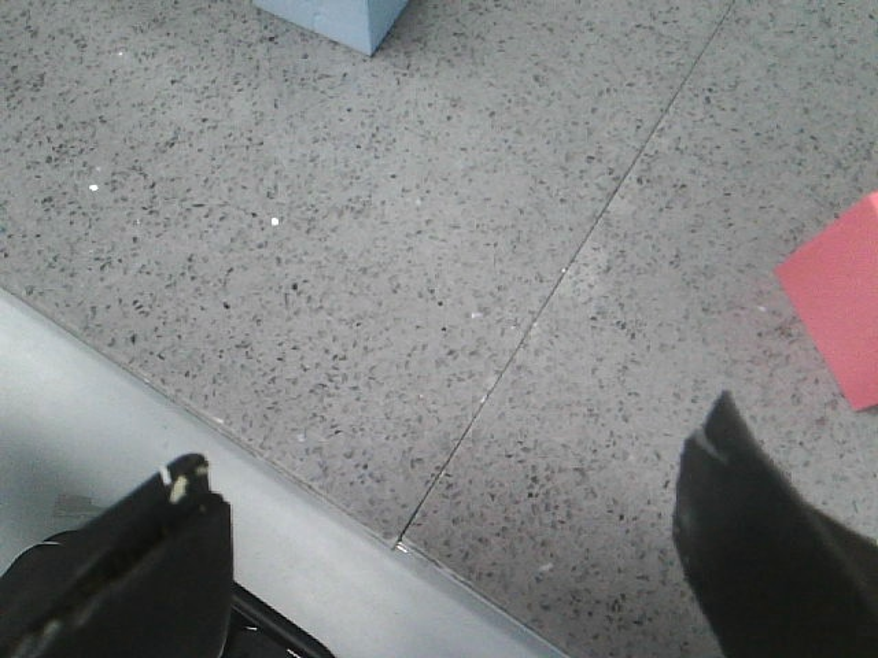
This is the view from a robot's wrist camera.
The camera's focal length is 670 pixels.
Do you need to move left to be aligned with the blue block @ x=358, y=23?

Yes

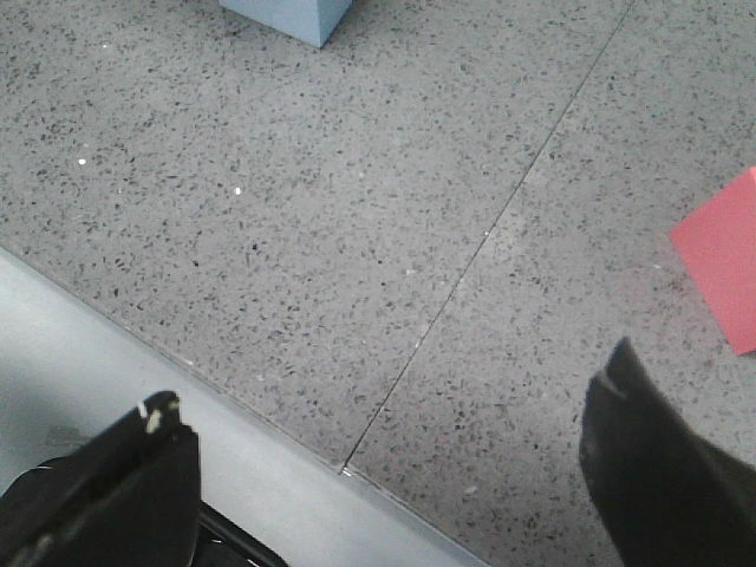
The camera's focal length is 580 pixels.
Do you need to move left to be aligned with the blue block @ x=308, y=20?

Yes

